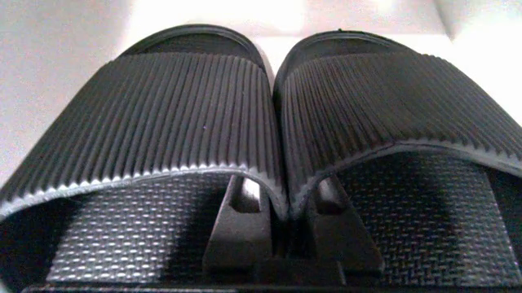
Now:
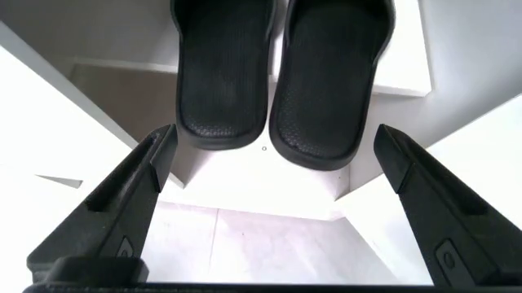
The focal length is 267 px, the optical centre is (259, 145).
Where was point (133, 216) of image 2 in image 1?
on the gripper
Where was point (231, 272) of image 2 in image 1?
out of view
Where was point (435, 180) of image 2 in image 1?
on the gripper
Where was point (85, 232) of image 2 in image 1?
on the gripper
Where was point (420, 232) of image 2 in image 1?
on the gripper
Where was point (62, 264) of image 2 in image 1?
on the gripper
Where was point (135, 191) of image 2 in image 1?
on the gripper
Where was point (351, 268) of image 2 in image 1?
out of view
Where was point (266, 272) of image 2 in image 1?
out of view
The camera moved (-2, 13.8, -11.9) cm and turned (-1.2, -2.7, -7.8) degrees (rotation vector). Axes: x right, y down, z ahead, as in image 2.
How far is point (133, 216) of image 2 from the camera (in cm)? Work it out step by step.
In image 1: it moves with the camera, so can't triangulate
Depth: about 8.8 cm
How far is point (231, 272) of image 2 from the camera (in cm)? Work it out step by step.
In image 1: out of view, so can't triangulate
Depth: about 53.2 cm
